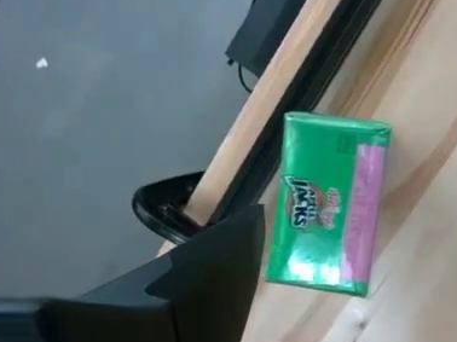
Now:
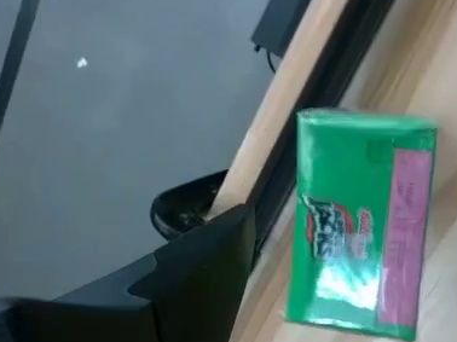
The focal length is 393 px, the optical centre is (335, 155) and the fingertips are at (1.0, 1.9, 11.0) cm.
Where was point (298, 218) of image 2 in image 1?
[280, 193]
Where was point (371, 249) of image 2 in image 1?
[337, 220]
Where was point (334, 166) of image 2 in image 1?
[311, 154]
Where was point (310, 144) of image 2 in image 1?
[293, 136]
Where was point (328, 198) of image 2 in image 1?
[305, 179]
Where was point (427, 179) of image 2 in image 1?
[381, 168]
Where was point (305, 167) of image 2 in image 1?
[288, 154]
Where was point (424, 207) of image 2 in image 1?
[378, 189]
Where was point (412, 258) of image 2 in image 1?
[368, 227]
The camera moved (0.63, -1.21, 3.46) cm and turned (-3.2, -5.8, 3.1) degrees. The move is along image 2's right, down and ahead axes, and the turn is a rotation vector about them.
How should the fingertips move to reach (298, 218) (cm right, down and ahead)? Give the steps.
Same point in image 1: (280, 193)
Lens distortion: small
Without the rotation = (280, 193) rotated by (3.2, 5.8, -3.1) degrees = (322, 173)
Parallax in y = 173 − 218 = -45 px
Pixels from centre = 173 − 155 = 18 px
Depth = (focal length × move down − pixels from centre × move ahead) ÷ parallax = (393 × (-1.21) − 18 × 3.46) ÷ (-45) = (-475.53 − 62.28) ÷ (-45) = -537.81 ÷ (-45) = 12.0 cm
Right of the camera = (x − centre x) × depth ÷ focal length = (298 − 335) × 12.0 ÷ 393 = -1.1 cm
Down from the camera = (y − centre y) × depth ÷ focal length = (218 − 155) × 12.0 ÷ 393 = 1.9 cm
Offset = (right, down, depth) − fingertips = (-1.1, 1.9, 12.0) − (1.0, 1.9, 11.0) = (-2.1, 0.0, 1.0) cm
Between the fingers? maybe
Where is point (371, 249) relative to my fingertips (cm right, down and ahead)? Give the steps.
Same point in image 1: (337, 220)
Lens distortion: small
Without the rotation = (337, 220) rotated by (3.2, 5.8, -3.1) degrees = (380, 197)
Parallax in y = 197 − 249 = -52 px
Pixels from centre = 197 − 155 = 42 px
Depth = (focal length × move down − pixels from centre × move ahead) ÷ parallax = (393 × (-1.21) − 42 × 3.46) ÷ (-52) = (-475.53 − 145.32) ÷ (-52) = -620.85 ÷ (-52) = 11.9 cm
Right of the camera = (x − centre x) × depth ÷ focal length = (371 − 335) × 11.9 ÷ 393 = 1.1 cm
Down from the camera = (y − centre y) × depth ÷ focal length = (249 − 155) × 11.9 ÷ 393 = 2.8 cm
Offset = (right, down, depth) − fingertips = (1.1, 2.8, 11.9) − (1.0, 1.9, 11.0) = (0.1, 0.9, 0.9) cm
Between the fingers? maybe
